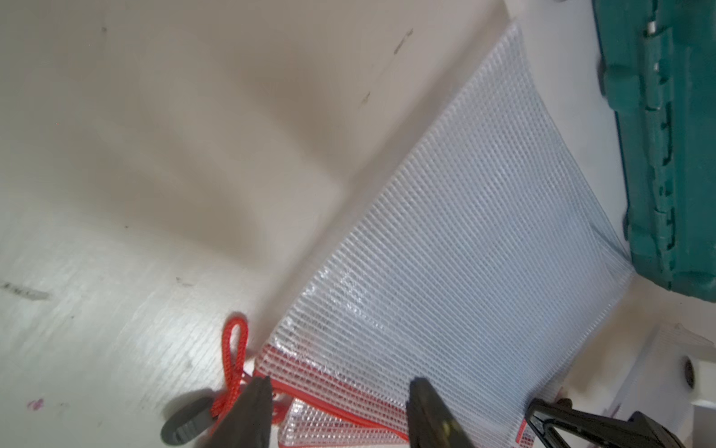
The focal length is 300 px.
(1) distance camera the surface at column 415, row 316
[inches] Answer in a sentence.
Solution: The range from the camera to the surface at column 415, row 316 is 6.6in.
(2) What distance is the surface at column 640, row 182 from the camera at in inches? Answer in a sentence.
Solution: In camera coordinates, the surface at column 640, row 182 has a depth of 8.0in.
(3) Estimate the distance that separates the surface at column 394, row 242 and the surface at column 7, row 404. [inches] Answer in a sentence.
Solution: Taking depth into account, the surface at column 394, row 242 and the surface at column 7, row 404 are 6.0in apart.
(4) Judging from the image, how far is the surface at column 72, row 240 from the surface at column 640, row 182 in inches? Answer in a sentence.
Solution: The real-world distance between the surface at column 72, row 240 and the surface at column 640, row 182 is approximately 11.6in.
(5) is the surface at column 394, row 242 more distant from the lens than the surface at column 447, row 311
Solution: No.
